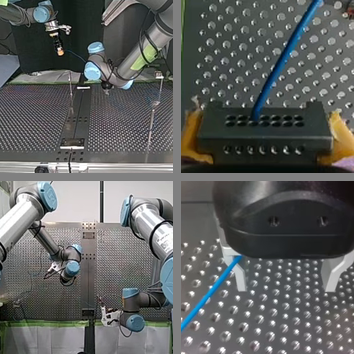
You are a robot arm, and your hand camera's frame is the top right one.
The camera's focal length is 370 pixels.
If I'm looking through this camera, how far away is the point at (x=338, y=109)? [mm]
436 mm
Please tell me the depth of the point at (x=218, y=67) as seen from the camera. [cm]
44.1 cm
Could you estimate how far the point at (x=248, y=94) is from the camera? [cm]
44.4 cm
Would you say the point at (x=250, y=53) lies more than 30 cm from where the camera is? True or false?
true
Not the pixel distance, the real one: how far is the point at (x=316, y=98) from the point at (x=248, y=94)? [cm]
8.0 cm
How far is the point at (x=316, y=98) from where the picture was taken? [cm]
43.4 cm
